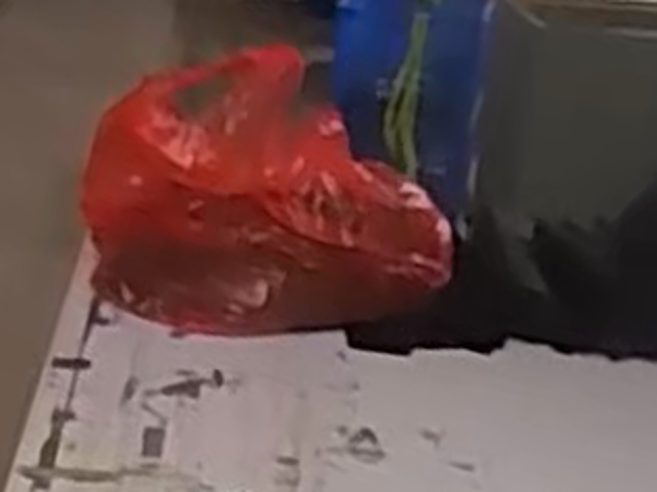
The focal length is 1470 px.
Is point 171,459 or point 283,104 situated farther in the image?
point 283,104

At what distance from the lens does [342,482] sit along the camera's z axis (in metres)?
1.048

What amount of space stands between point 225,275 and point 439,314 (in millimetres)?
193

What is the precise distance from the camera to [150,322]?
130.2 centimetres

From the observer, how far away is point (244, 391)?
3.871ft

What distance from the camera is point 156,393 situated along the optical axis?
1165mm

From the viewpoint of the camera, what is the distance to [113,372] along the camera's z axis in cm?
121.8

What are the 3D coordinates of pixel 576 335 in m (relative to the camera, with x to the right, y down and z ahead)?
(0.223, 0.080, 1.340)

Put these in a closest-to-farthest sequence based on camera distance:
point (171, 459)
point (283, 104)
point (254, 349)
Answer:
point (171, 459) < point (254, 349) < point (283, 104)

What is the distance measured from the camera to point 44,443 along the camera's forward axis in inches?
42.42

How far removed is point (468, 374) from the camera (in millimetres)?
1307

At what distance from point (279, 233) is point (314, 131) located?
104 mm

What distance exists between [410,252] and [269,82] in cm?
21.9

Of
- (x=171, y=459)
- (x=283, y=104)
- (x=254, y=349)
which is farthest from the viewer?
(x=283, y=104)

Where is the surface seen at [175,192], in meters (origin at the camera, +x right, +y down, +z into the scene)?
(-0.141, -0.050, 1.349)

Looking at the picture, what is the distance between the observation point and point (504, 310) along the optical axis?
1333 mm

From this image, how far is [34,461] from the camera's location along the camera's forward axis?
1064 millimetres

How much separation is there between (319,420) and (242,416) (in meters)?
0.060

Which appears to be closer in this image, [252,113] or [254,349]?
[254,349]

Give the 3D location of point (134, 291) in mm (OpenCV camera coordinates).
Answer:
(-174, 41, 1309)

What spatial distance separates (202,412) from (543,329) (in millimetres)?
354

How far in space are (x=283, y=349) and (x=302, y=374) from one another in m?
0.053
